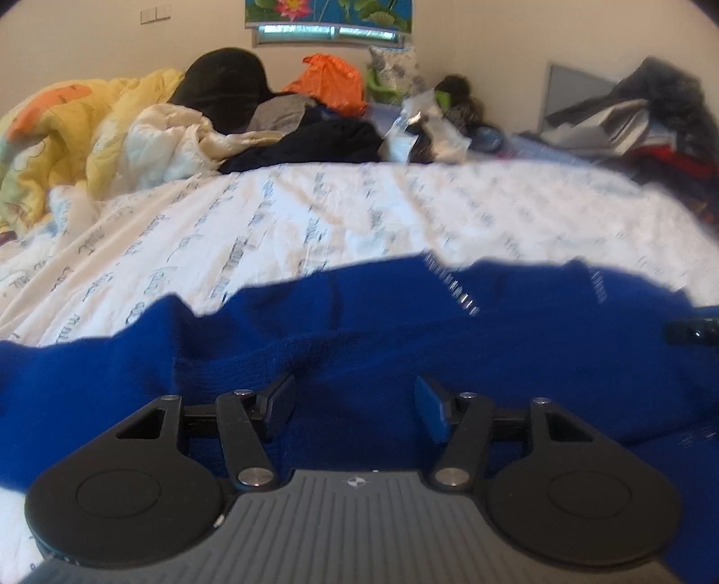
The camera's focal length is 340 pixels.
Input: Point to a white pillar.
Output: This image doesn't seem to have a white pillar in it.
Input: Along the viewing direction, how far away is the point at (196, 528)?
Output: 42 mm
Input: What depth would a depth sensor at the camera report for the point at (574, 86)?
Output: 1449 mm
Input: Point to a deep blue knitted garment.
Output: (360, 324)
Input: Where in the image do you see the orange bag, and how far from the camera (in millimetres)?
Output: (333, 86), 1113 mm
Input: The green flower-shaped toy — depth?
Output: I can't spot any green flower-shaped toy.
